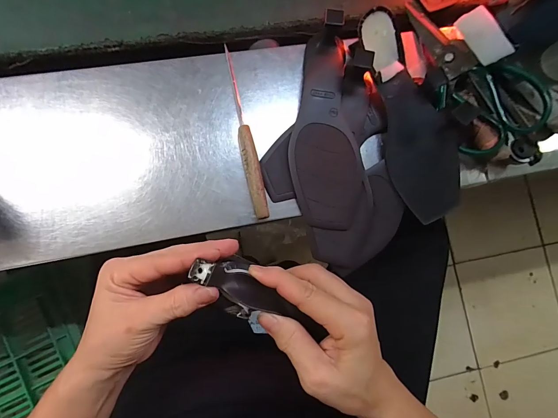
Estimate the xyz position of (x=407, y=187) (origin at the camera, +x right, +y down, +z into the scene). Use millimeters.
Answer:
(145, -24, 342)

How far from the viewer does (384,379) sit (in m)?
0.235

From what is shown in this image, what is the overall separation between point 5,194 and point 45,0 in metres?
0.231

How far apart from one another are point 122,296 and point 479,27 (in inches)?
16.71

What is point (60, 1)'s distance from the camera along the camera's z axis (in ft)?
1.159

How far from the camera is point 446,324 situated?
1.241 m

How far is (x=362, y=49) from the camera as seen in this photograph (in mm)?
315

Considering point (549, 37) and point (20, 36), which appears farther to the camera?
point (549, 37)

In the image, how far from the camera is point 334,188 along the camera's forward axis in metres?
0.337

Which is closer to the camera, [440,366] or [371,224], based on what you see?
[371,224]

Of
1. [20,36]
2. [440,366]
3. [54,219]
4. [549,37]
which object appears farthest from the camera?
[440,366]

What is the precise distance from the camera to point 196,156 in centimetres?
33.1

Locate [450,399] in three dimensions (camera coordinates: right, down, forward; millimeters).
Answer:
(679, 755, 1211)

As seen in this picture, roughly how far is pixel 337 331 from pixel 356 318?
17 mm

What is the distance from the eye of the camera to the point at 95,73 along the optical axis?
332 mm

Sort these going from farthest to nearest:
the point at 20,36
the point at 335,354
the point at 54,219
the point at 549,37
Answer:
the point at 549,37 > the point at 20,36 > the point at 54,219 > the point at 335,354

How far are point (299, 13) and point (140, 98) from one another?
22.3cm

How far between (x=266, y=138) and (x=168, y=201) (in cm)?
12.6

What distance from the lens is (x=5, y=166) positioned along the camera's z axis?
0.313 m

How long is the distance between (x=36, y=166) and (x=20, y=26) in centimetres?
17.3

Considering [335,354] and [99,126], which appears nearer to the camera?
[335,354]

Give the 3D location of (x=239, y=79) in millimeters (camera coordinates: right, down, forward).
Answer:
(-44, -147, 344)

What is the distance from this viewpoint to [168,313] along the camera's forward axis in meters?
0.220
